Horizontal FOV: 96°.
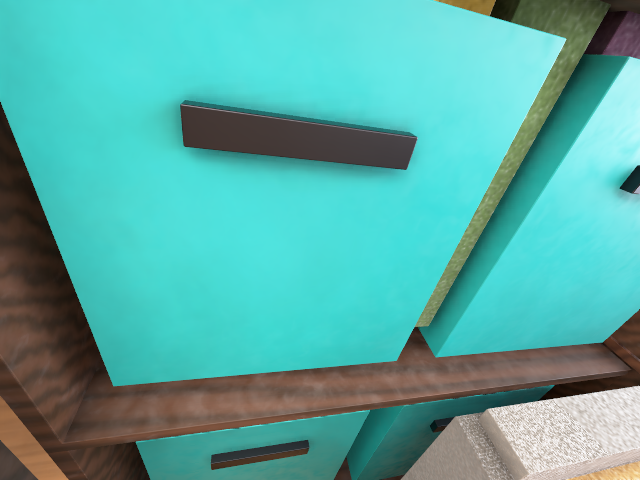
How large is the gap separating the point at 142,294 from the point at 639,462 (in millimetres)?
1118

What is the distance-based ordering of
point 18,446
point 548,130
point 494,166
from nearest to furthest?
point 494,166
point 548,130
point 18,446

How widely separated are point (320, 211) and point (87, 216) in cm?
26.9

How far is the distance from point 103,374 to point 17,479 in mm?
235

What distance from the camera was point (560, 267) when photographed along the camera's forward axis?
22.17 inches

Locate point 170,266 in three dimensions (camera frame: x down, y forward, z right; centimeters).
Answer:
(3.5, 38.3, -19.9)

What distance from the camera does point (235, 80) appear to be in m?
0.278

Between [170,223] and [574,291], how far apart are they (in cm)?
79.5

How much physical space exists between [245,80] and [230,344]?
0.409 metres

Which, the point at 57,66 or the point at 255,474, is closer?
the point at 57,66

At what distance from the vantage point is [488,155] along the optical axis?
15.11 inches

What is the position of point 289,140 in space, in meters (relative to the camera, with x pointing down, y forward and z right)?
(-0.104, 0.301, -0.032)

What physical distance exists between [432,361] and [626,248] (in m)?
0.468

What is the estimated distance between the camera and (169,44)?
25.3 cm

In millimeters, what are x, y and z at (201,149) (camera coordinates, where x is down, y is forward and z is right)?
(-97, 307, -127)

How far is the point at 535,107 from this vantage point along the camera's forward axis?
0.412 m

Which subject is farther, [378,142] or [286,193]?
[286,193]

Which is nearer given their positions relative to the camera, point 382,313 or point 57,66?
point 57,66

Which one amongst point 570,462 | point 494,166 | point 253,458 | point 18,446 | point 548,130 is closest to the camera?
point 494,166

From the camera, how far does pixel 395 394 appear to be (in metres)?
0.652

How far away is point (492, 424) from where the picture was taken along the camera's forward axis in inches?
22.52

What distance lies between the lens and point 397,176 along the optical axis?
0.374 metres

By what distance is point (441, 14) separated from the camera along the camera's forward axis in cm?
28.1
